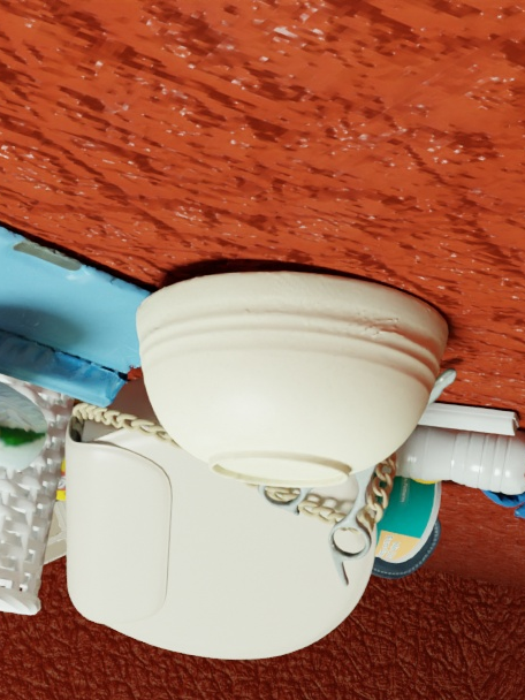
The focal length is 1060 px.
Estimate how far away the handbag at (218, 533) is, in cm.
71.5
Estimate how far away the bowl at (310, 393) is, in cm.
51.1
